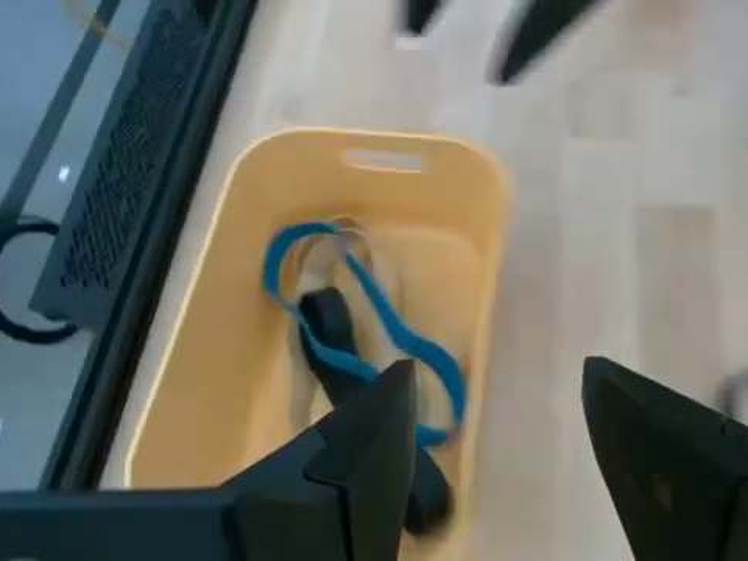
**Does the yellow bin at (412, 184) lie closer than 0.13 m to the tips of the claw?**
No.

